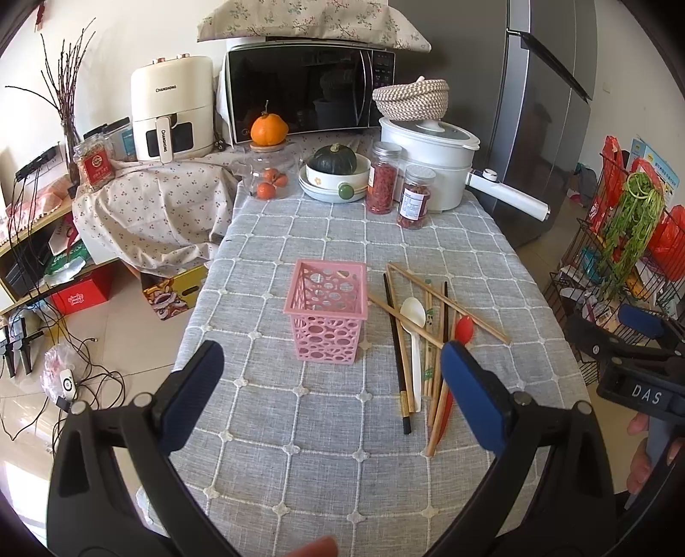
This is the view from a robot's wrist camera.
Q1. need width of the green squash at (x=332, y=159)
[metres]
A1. 0.098 metres.

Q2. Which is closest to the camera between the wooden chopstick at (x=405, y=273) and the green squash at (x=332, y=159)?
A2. The wooden chopstick.

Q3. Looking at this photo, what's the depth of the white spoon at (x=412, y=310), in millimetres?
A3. 350 millimetres.

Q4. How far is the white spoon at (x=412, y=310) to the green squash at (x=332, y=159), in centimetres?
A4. 36.0 centimetres.

